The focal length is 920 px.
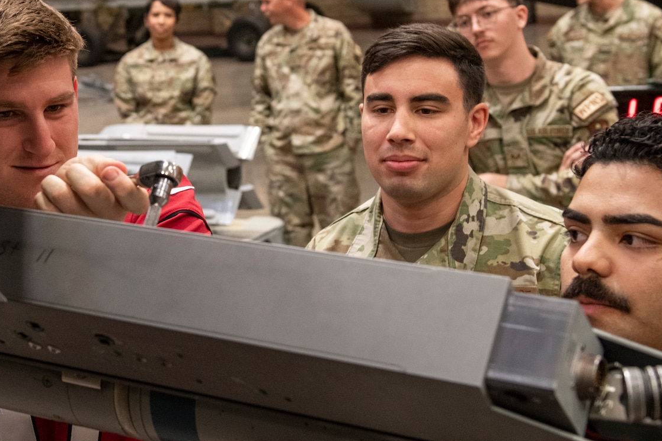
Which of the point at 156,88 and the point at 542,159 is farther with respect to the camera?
the point at 156,88

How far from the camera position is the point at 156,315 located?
1043 mm

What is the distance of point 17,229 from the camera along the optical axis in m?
1.17

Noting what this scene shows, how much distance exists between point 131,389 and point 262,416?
21cm

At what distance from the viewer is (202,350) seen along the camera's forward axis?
3.47 ft

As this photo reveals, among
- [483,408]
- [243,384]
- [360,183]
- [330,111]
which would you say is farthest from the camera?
[360,183]

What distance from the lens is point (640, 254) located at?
1.44 meters

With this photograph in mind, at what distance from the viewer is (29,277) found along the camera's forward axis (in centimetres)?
112

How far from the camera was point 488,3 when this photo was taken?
4040 mm

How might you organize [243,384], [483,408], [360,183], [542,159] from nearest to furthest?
[483,408] → [243,384] → [542,159] → [360,183]

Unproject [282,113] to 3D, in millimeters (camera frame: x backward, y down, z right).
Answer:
(-6619, -772, -347)

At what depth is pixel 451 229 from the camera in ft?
7.90

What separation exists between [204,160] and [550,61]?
174cm

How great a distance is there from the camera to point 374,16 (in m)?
18.1

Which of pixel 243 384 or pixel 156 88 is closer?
pixel 243 384

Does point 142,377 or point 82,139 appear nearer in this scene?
point 142,377

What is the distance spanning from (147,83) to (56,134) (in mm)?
6030

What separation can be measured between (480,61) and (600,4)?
14.2 feet

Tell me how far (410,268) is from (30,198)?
861 mm

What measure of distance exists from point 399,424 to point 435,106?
1418 mm

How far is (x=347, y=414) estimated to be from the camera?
110cm

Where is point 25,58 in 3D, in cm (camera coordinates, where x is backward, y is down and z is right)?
(-153, -27, -51)

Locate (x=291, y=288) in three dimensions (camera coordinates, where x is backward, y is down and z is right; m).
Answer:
(-1.02, 0.07, -0.04)
